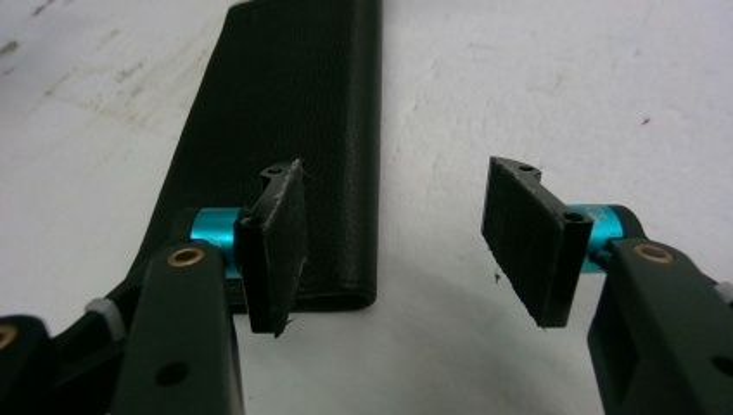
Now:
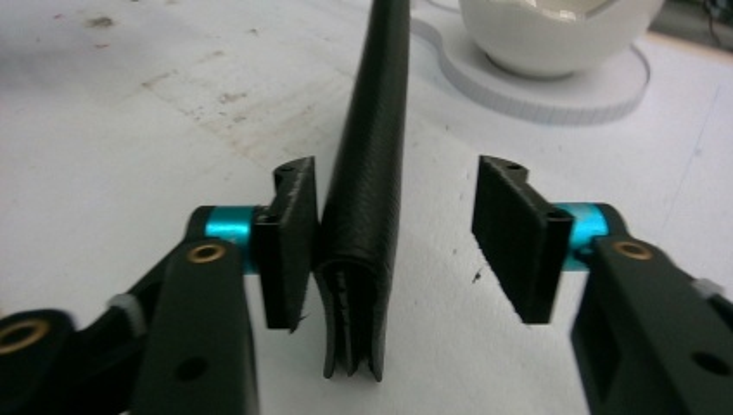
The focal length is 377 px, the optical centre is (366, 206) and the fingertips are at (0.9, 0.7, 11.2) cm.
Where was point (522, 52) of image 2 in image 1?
out of view
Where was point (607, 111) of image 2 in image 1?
out of view
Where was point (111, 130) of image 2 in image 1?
[19, 150]
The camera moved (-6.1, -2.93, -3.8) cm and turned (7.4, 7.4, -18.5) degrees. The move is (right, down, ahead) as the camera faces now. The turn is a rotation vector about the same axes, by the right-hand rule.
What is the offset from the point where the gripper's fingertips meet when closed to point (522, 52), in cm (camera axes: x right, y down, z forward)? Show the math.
Match in image 1: out of view, so can't triangulate
Estimated depth ≈ 26.0 cm
Right of the camera ≈ 10.9 cm
Down from the camera ≈ -10.7 cm
From the fingertips = (right, down, depth) - fingertips = (10.9, -10.7, 26.0) - (0.9, 0.7, 11.2) = (10.0, -11.4, 14.8) cm
Would the fingertips close on that exact spot? no
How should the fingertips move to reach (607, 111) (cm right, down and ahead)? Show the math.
Match in image 1: out of view, so can't triangulate
Estimated depth ≈ 26.6 cm
Right of the camera ≈ 17.2 cm
Down from the camera ≈ -6.8 cm
From the fingertips = (right, down, depth) - fingertips = (17.2, -6.8, 26.6) - (0.9, 0.7, 11.2) = (16.3, -7.5, 15.4) cm
Would the fingertips close on that exact spot? no
